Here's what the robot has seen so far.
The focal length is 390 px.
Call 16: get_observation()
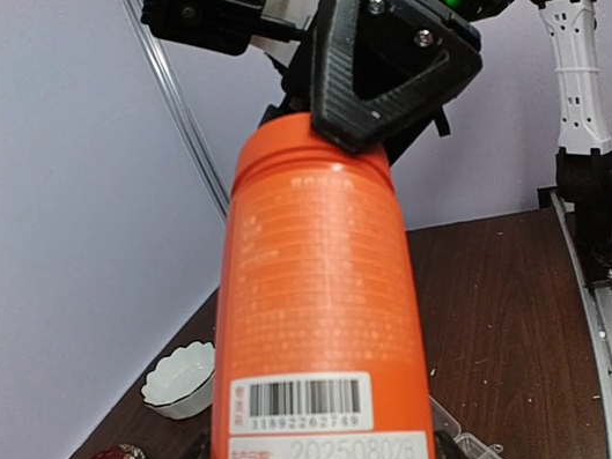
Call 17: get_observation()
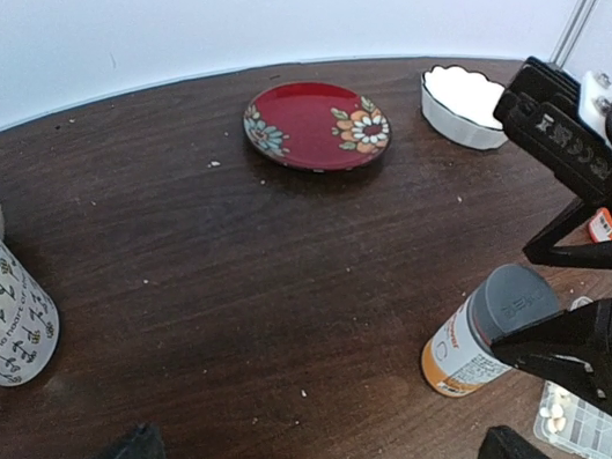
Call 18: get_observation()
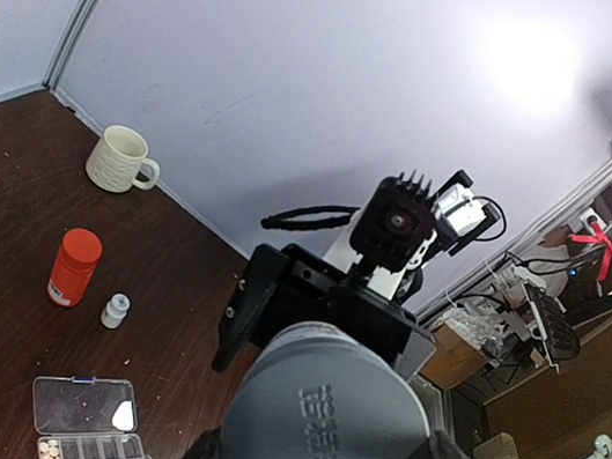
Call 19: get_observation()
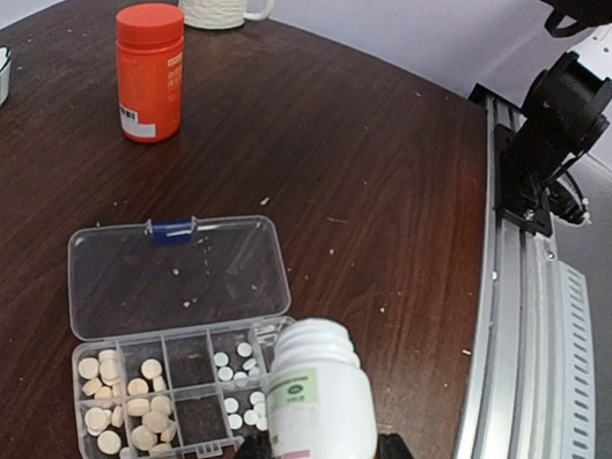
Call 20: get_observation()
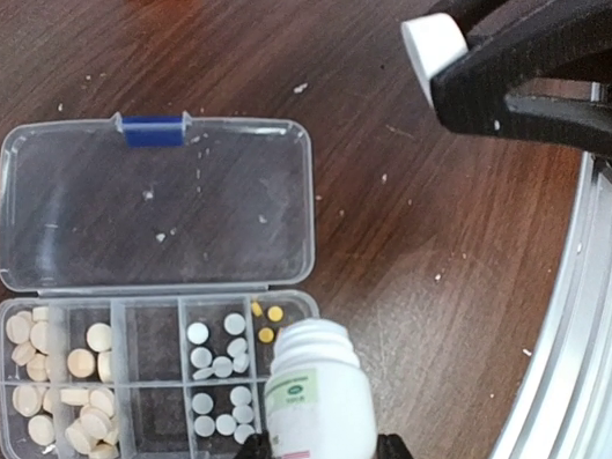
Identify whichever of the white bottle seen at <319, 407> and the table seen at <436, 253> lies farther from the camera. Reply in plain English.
The table, it's more distant.
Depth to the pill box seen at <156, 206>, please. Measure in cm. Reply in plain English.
15.9 centimeters, roughly.
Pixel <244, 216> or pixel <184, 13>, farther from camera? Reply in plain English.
Probably pixel <184, 13>.
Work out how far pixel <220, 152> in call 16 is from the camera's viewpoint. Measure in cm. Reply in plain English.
I'd estimate 91.8 centimeters.
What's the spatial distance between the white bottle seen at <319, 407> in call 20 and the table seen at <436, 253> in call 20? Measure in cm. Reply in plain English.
Straight line: 11.9 centimeters.
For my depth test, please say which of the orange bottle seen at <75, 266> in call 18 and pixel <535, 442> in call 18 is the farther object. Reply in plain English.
Probably pixel <535, 442> in call 18.
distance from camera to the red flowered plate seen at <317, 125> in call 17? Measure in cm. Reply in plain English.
Approximately 42.0 centimeters.
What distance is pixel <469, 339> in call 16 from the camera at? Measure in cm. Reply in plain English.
Looks like 42.2 centimeters.
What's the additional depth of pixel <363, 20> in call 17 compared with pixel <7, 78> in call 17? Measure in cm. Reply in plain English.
Roughly 14.3 centimeters.
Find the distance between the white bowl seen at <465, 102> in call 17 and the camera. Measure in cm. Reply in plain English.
Depth: 47.6 centimeters.
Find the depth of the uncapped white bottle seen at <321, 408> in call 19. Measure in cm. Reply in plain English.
Somewhere near 8.3 centimeters.
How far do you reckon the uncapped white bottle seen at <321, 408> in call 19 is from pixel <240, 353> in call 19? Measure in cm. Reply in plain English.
The distance is about 13.6 centimeters.
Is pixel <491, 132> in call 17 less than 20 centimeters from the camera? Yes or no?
No.
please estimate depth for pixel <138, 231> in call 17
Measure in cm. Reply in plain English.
32.5 centimeters.
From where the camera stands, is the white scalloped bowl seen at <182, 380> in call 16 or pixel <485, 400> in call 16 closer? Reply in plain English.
Pixel <485, 400> in call 16 is closer.
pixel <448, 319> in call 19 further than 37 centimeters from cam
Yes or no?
No.
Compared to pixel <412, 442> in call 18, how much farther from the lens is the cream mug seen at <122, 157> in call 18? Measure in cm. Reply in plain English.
The gap is 53.3 centimeters.
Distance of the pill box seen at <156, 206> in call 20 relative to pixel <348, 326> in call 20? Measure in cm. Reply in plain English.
The distance is about 9.7 centimeters.
